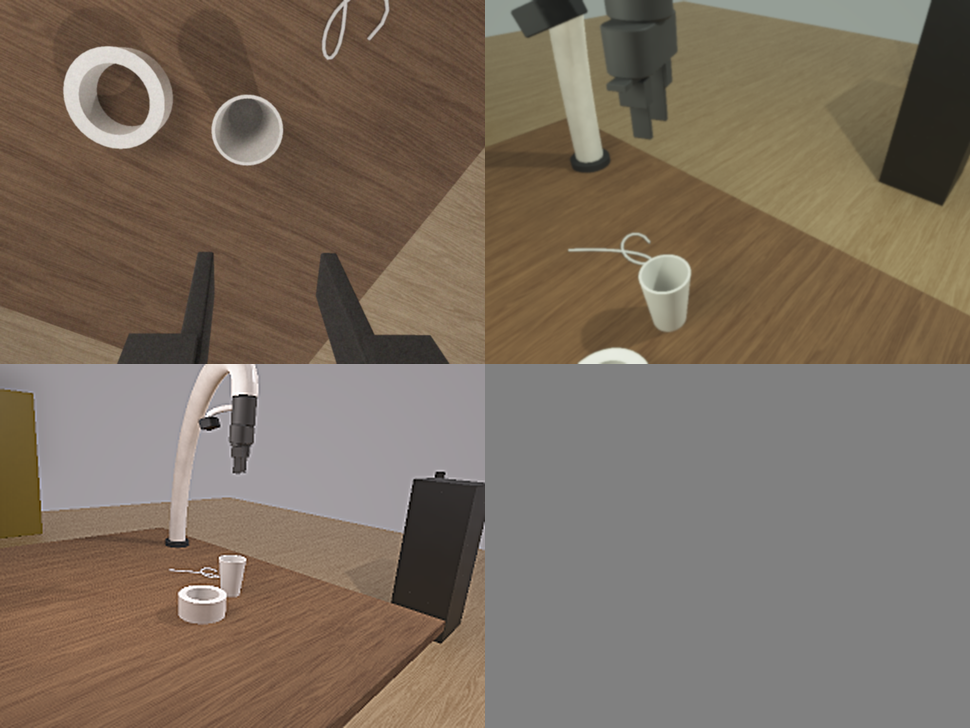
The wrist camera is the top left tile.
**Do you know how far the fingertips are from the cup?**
Close to 30.9 cm.

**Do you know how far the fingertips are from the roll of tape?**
Close to 33.9 cm.

